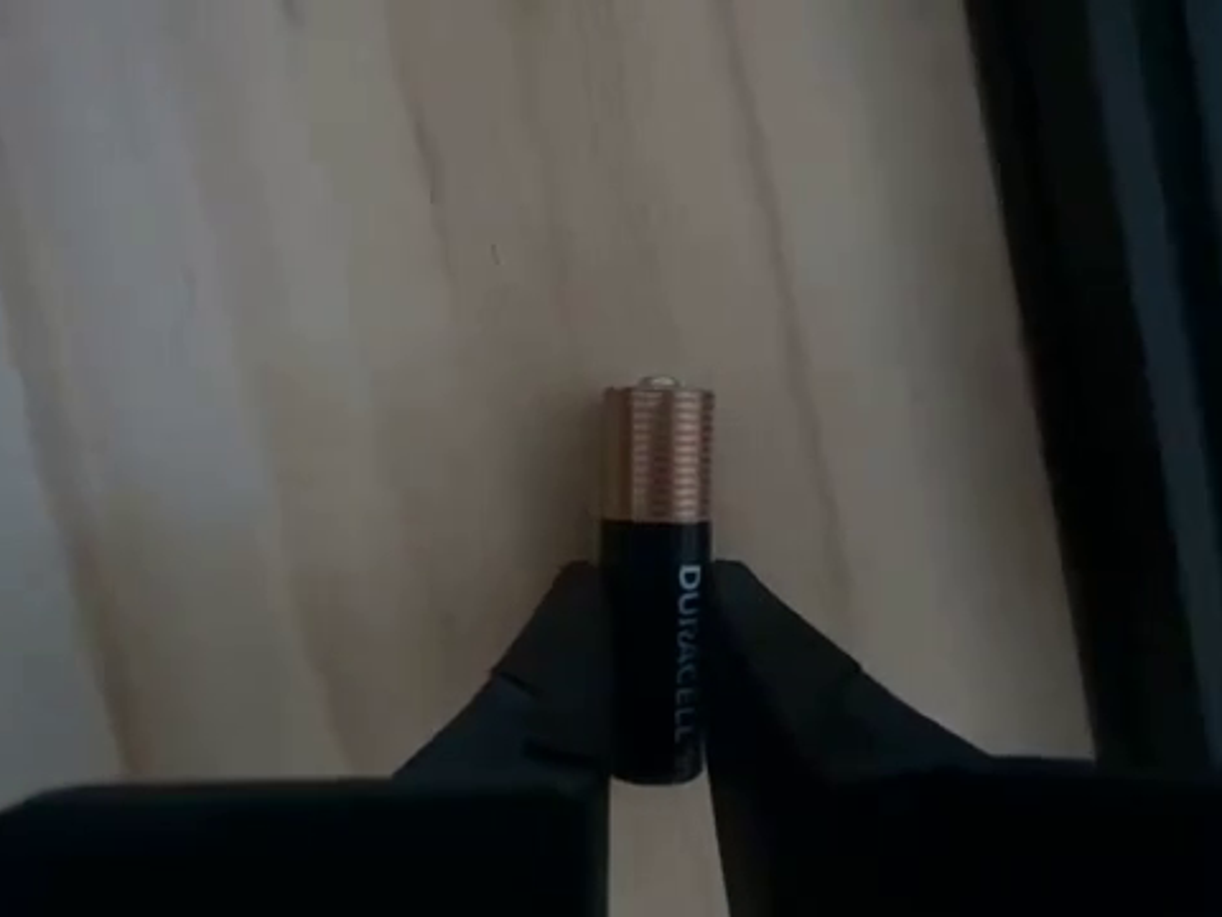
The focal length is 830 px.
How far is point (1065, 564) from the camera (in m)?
0.115
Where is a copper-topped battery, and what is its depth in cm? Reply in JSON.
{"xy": [658, 411], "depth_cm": 9.7}
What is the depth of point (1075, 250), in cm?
10.9
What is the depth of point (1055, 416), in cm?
11.4
